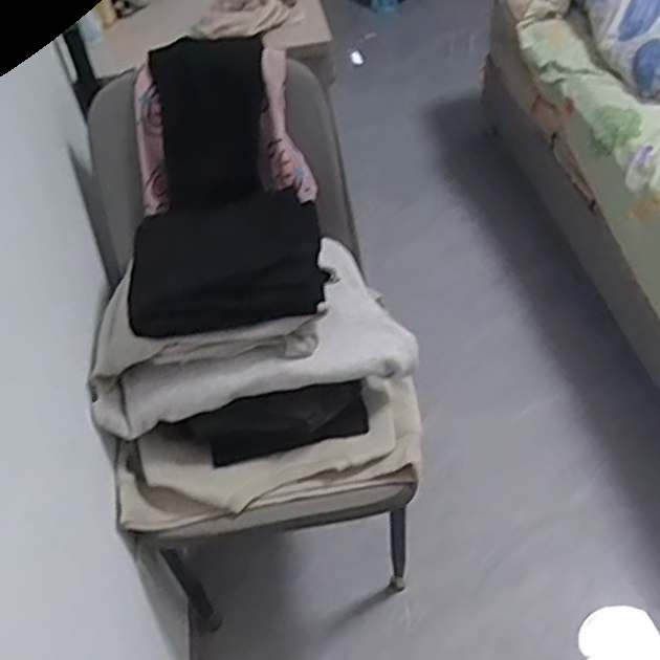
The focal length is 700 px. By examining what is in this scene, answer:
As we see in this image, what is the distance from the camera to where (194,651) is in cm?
120.8

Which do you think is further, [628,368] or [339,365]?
[628,368]

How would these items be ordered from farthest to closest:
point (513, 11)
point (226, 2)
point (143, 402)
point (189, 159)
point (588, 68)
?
1. point (513, 11)
2. point (588, 68)
3. point (226, 2)
4. point (189, 159)
5. point (143, 402)

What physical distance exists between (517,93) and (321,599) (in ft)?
4.210

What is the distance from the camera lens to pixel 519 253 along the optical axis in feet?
5.828

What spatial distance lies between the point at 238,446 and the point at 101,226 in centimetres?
38.7

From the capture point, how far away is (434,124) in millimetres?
2042

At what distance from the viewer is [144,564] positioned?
1011 millimetres

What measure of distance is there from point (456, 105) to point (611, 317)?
0.811 meters

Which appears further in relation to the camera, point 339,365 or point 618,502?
point 618,502

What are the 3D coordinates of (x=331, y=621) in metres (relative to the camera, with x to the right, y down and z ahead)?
(0.003, 0.508, 1.223)

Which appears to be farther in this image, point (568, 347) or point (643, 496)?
point (568, 347)

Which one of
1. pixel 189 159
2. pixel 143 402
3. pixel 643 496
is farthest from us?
pixel 643 496

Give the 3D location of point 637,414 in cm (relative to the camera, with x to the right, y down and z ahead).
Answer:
(62.3, 17.1, 142.2)

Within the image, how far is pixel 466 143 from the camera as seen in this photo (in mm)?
1999

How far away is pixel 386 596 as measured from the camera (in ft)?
4.073

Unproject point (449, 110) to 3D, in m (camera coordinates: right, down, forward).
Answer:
(0.339, -0.621, 1.986)

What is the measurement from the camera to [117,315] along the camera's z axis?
0.959m

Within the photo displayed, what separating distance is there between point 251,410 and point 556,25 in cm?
124.0

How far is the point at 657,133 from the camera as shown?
1356mm

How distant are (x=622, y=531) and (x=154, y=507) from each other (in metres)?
0.893

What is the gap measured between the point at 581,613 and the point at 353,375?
0.642 metres

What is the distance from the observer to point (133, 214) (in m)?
1.041
